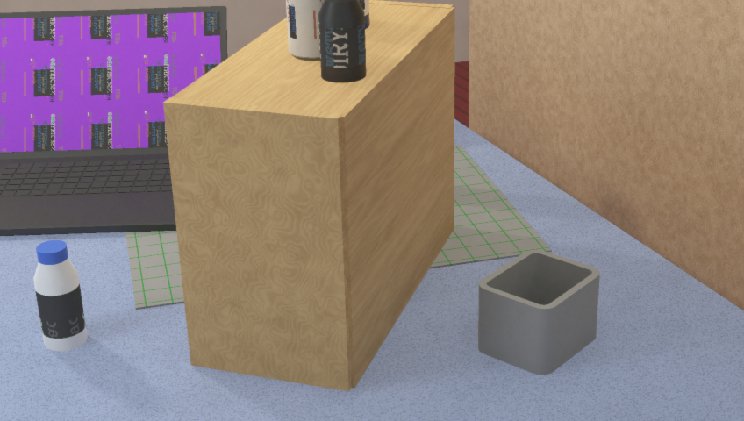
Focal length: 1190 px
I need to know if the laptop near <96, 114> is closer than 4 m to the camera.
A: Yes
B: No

A

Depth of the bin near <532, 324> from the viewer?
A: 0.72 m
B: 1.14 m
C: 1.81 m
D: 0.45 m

B

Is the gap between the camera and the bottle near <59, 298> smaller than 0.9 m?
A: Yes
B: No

B

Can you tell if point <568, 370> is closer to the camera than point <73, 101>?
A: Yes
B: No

A

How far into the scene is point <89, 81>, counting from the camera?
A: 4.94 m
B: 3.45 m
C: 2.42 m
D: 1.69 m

D

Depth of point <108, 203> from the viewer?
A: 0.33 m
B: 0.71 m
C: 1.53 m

C

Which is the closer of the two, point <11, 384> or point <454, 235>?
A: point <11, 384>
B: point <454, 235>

A

